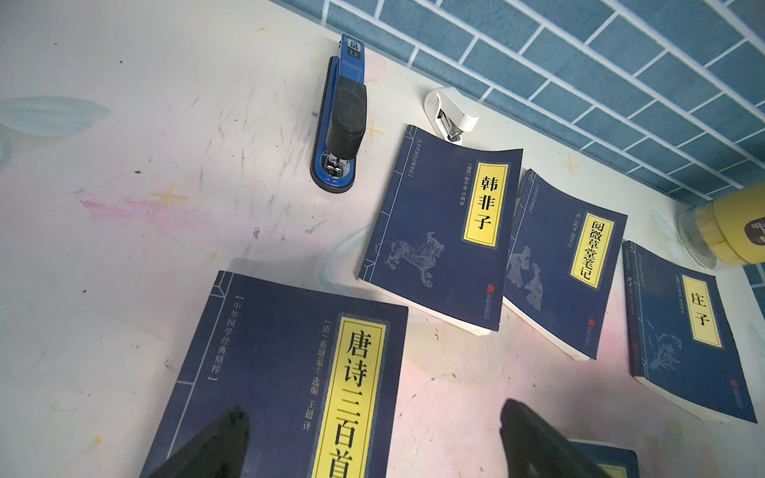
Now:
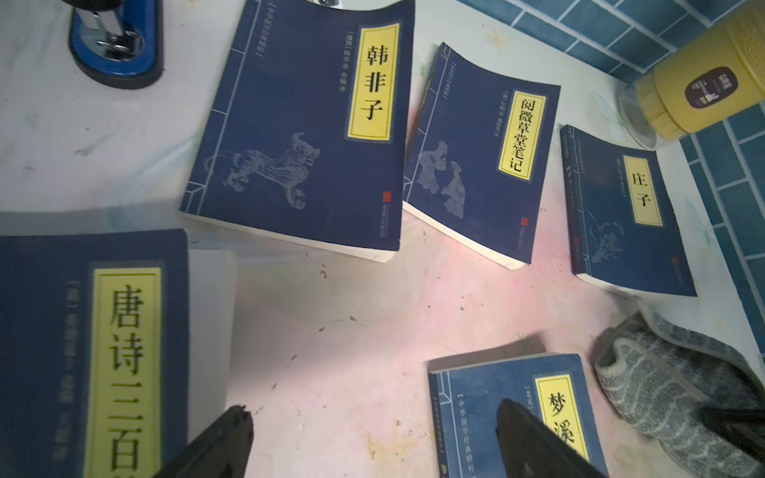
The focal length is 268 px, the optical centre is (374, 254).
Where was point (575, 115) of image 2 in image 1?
[636, 232]
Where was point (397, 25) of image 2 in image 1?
[506, 165]
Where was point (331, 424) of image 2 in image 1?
[435, 455]
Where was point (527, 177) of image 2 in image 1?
[595, 285]
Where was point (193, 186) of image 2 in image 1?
[368, 262]
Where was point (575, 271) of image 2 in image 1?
[633, 373]
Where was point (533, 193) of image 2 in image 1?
[600, 299]
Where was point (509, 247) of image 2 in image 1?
[577, 342]
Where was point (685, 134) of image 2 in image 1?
[746, 263]
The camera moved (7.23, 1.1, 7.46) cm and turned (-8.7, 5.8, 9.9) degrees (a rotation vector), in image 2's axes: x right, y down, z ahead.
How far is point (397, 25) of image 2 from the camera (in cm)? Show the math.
In image 1: (506, 165)
Lens distortion: small, but non-square pixels can throw off triangulation
Estimated depth ≈ 20.0 cm
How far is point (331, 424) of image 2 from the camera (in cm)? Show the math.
In image 1: (435, 455)
Lens distortion: small, but non-square pixels can throw off triangulation
Estimated depth ≈ 15.8 cm
